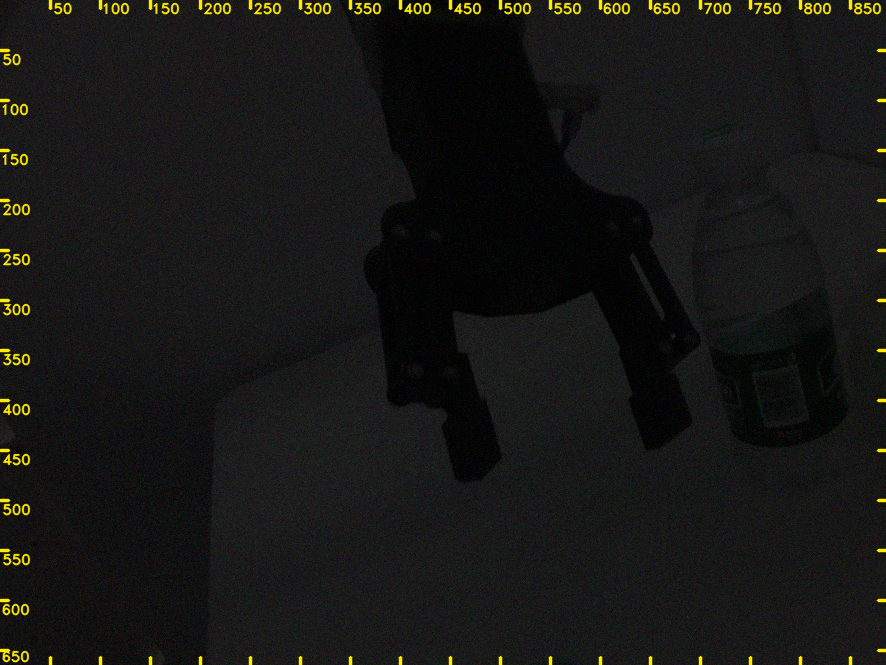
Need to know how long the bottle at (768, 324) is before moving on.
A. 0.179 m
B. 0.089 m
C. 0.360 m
A. 0.179 m
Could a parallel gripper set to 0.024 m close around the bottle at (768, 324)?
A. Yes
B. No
B. No
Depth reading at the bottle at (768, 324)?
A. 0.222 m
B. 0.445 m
B. 0.445 m
